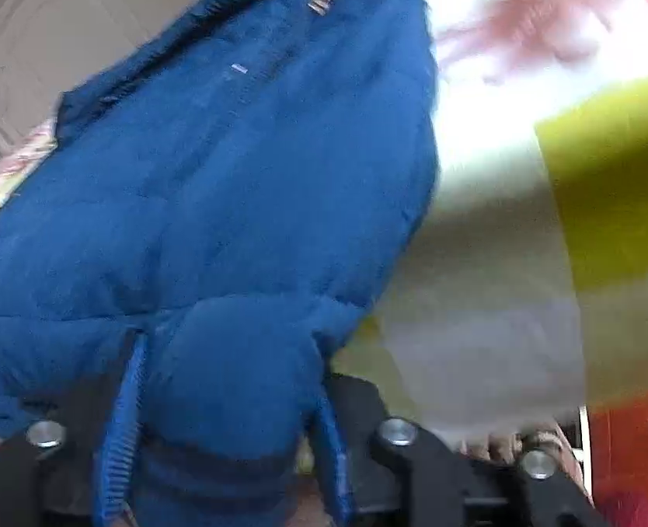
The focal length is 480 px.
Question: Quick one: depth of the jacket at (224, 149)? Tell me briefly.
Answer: Close to 14.4 centimetres.

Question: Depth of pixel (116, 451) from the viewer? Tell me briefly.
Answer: 7.6 centimetres or so.

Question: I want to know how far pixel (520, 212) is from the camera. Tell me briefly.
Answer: Somewhere near 9.5 centimetres.

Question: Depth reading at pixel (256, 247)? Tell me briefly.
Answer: I'd say 10.8 centimetres.

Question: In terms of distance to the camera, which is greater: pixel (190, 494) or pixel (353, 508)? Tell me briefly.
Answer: Pixel (190, 494).

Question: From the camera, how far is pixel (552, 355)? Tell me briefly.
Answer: About 10.5 centimetres from the camera.

